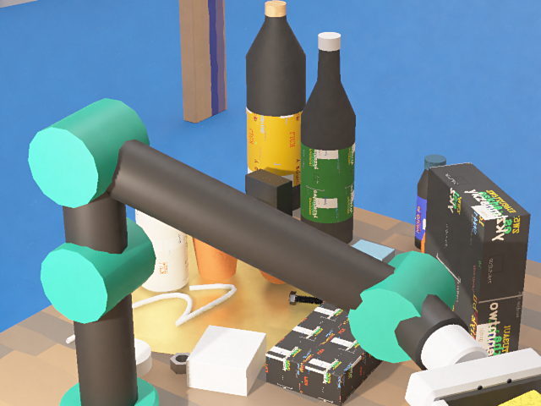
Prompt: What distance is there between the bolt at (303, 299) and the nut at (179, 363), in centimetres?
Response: Estimated: 22 cm.

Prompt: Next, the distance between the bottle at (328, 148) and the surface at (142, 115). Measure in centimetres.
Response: Around 229 cm, point to point.

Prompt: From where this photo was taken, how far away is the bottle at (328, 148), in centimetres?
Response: Roughly 163 cm from the viewpoint.

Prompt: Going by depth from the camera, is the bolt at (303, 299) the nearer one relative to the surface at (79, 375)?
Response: no

